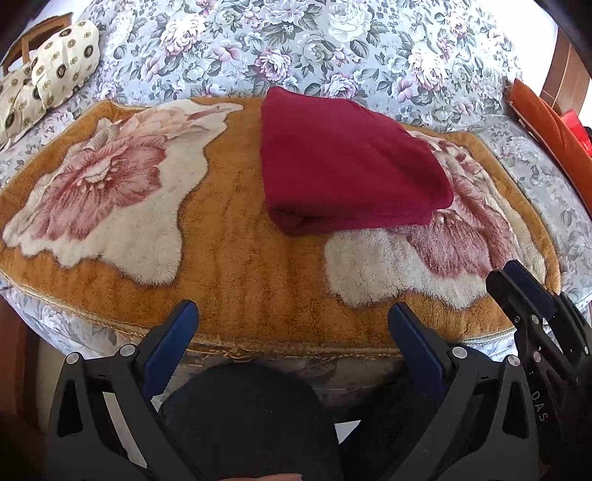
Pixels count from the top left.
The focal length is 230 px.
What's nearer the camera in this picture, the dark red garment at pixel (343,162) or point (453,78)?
dark red garment at pixel (343,162)

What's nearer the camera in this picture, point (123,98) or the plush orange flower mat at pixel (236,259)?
plush orange flower mat at pixel (236,259)

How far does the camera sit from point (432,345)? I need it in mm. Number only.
68

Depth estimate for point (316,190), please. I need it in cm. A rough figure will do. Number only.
19

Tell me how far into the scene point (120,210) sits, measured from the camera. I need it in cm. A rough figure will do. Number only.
19

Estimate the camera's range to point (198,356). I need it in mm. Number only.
156

